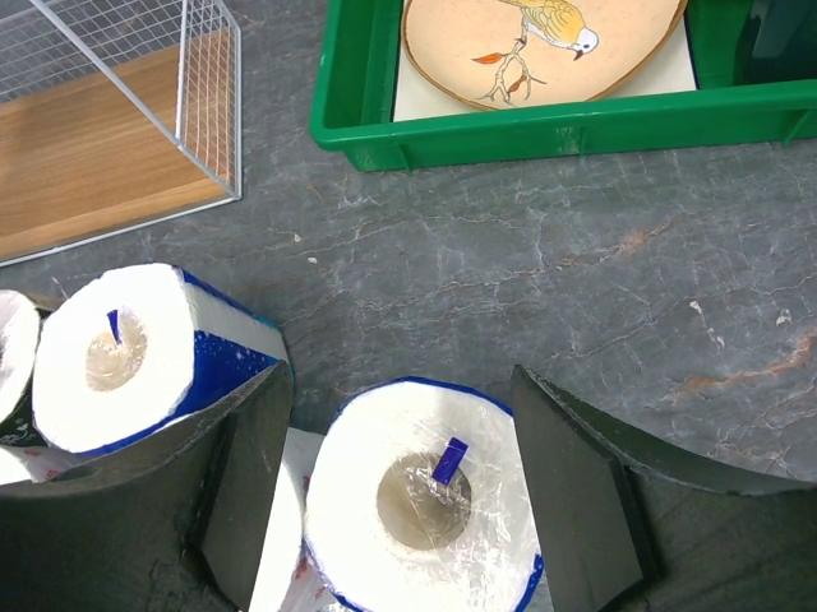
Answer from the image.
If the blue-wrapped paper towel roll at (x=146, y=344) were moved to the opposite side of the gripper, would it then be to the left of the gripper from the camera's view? No.
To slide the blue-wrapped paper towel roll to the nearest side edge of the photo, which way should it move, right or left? Left.
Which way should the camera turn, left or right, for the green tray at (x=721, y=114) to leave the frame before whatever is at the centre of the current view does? Left.
